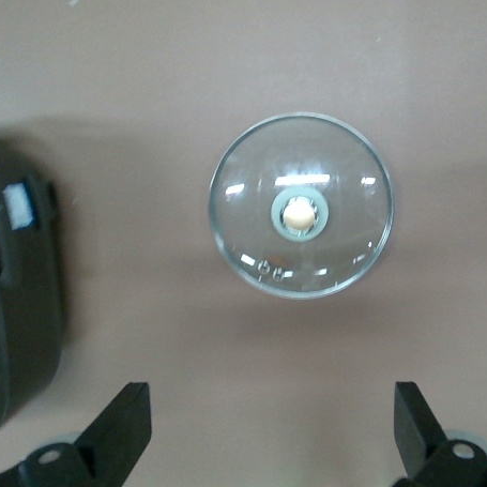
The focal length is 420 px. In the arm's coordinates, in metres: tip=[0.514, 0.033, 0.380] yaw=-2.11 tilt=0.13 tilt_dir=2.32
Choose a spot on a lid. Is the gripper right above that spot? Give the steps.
Lid: pixel (302, 202)
Spot straight below the gripper: (300, 227)
Offset right in the picture: about 0.002 m
Offset up in the picture: about 0.029 m
Picture right, in the arm's axes = (cos(yaw), sin(yaw)) = (cos(-2.11), sin(-2.11)) = (-0.513, -0.858)
Picture up, in the arm's axes = (-sin(yaw), cos(yaw)) = (0.858, -0.513)
Move = offset right * picture right + offset up * picture up = 0.002 * (-0.513, -0.858) + 0.029 * (0.858, -0.513) = (0.024, -0.017) m
Goal = tip + move = (0.514, 0.033) + (0.024, -0.017) = (0.538, 0.016) m
Distance to move = sqrt(0.024^2 + (-0.017)^2) = 0.029 m
Lined up (within 0.02 m)? 0.029 >= 0.02, so no
